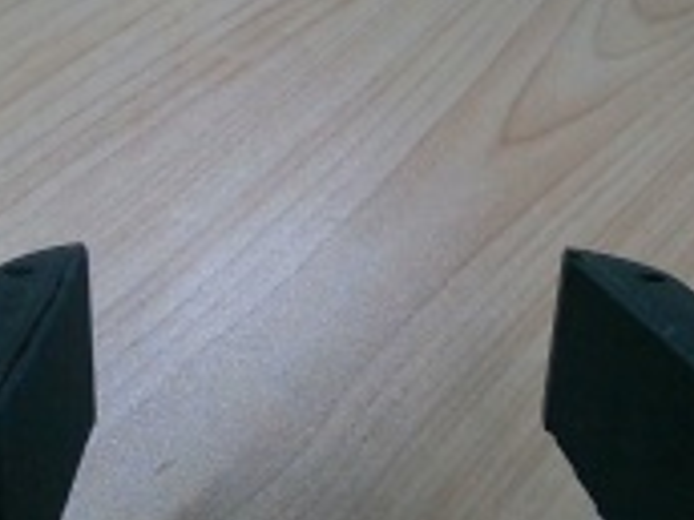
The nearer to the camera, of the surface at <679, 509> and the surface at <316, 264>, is the surface at <679, 509>.
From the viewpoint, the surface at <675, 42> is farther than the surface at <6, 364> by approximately 4.3 in.
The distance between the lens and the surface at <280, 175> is 6.1 in.
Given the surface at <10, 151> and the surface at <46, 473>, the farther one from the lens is the surface at <10, 151>.
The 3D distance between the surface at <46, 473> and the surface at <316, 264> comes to 2.8 in.
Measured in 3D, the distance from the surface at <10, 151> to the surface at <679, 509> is 4.9 in.
